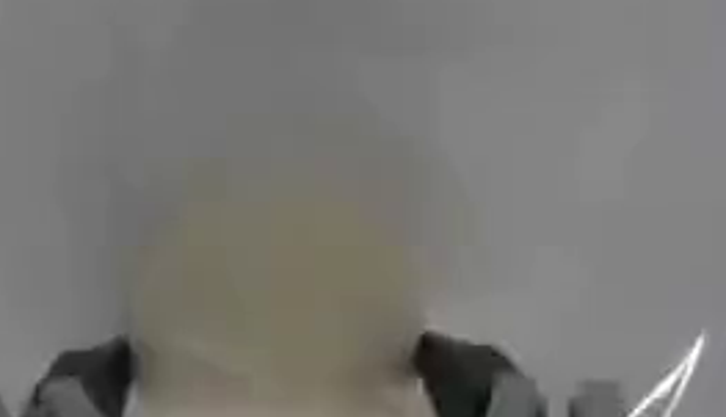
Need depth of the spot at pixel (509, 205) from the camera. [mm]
265 millimeters
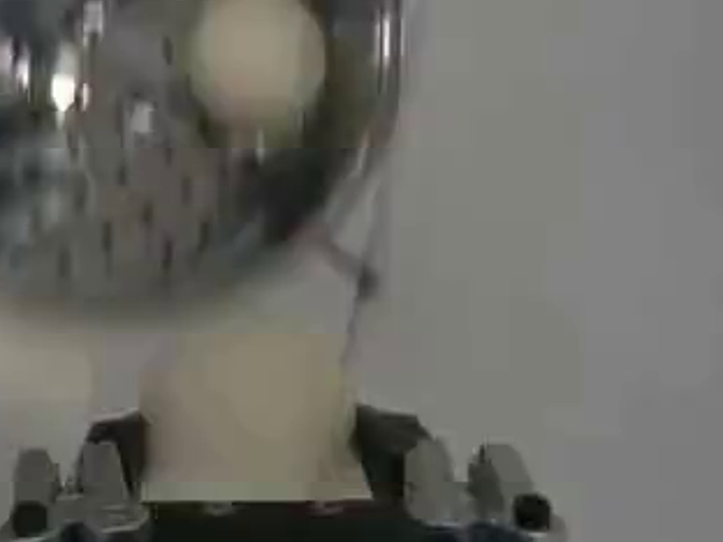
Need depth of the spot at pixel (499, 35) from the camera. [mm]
624 millimeters
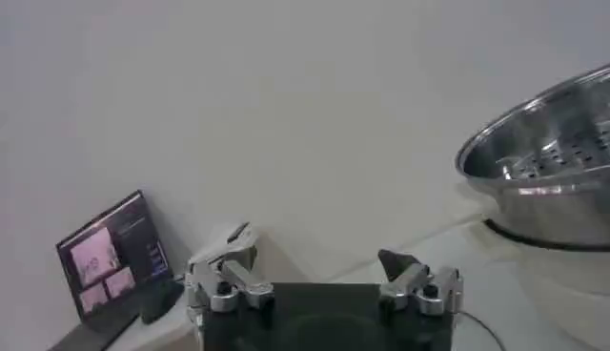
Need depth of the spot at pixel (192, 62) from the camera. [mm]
734 millimeters
